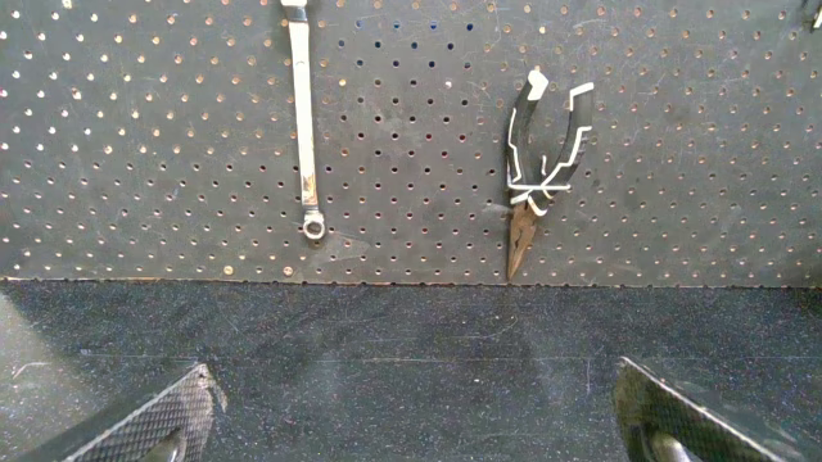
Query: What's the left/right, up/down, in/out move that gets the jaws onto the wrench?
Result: 3.4 inches left / 2.4 inches up / 9.5 inches forward
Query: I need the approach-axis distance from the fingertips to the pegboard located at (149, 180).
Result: about 9.2 inches
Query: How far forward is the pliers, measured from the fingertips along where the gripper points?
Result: about 10.1 inches
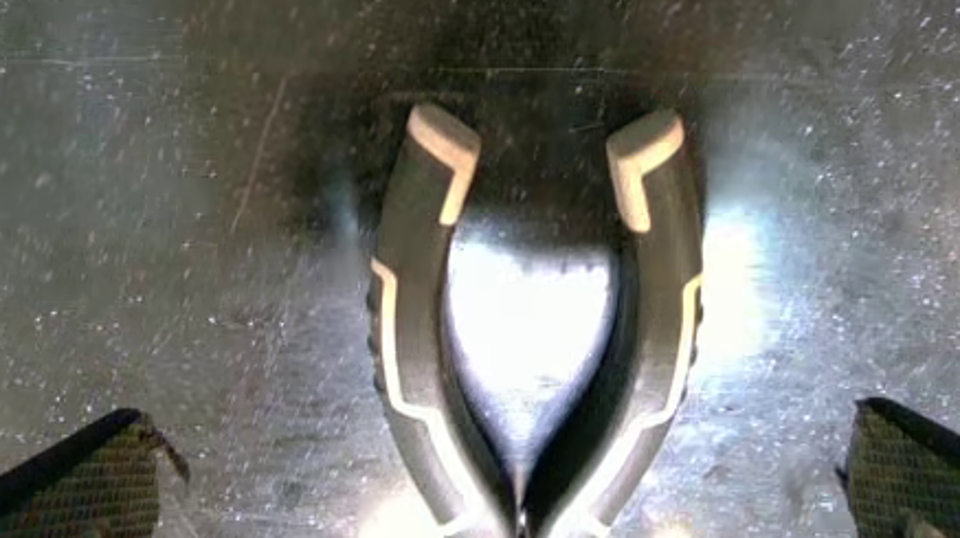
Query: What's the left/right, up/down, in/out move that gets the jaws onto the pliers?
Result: 0.3 inches right / 1.7 inches down / 0.9 inches forward
